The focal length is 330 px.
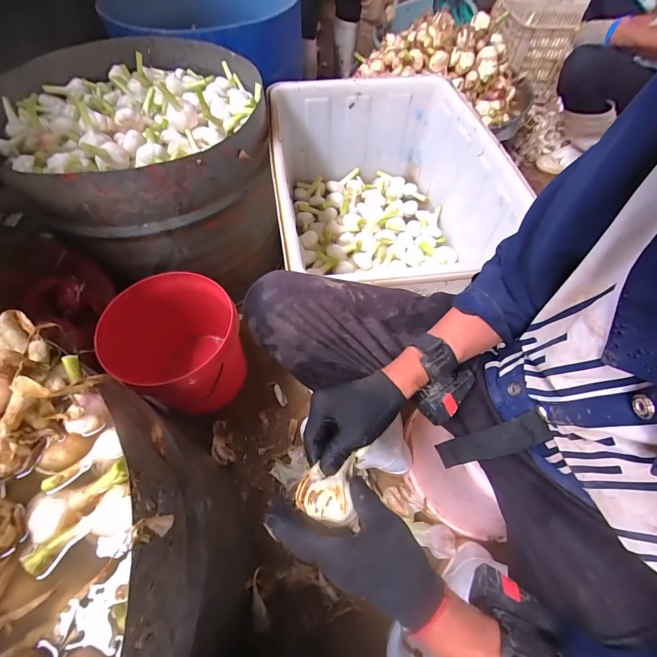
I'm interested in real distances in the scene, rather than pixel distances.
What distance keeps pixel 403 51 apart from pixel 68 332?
1200 mm

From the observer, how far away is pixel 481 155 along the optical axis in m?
0.76

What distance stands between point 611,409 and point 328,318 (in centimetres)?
28.8

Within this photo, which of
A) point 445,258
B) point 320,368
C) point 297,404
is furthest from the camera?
point 445,258

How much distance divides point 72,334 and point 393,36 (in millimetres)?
1256

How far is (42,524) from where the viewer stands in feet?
0.92

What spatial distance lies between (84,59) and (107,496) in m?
0.99

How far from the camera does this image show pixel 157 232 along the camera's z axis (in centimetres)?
65.3

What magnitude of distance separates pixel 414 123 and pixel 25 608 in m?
1.21

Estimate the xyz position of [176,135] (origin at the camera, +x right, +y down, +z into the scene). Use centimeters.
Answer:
(-32.8, -41.6, 70.2)

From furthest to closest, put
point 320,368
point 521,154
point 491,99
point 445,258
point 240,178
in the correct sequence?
point 521,154 → point 491,99 → point 445,258 → point 240,178 → point 320,368

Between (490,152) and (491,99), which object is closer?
(490,152)

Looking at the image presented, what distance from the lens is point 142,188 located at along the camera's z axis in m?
0.57

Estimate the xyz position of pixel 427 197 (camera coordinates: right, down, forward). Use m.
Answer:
(0.319, -0.422, 1.050)

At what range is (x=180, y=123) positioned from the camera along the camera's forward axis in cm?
68.6

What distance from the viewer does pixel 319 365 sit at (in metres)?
0.45

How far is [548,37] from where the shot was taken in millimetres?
1260

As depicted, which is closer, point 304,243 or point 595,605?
point 595,605

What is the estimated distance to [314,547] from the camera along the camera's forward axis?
0.27 meters

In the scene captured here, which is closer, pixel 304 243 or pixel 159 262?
pixel 159 262

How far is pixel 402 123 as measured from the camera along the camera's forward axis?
0.98 meters

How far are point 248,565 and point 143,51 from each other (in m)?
1.21

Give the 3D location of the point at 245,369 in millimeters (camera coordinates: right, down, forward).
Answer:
(-218, 107, 853)
